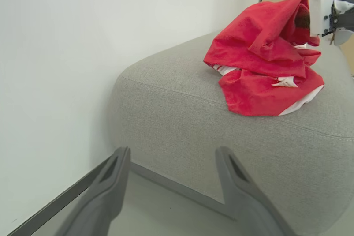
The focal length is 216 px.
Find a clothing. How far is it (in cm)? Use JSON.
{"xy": [261, 66], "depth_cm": 35.3}
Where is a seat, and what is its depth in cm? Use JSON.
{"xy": [181, 102], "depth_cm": 42.0}
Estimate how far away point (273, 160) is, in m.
0.355
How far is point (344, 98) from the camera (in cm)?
37.6
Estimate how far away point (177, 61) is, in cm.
49.8
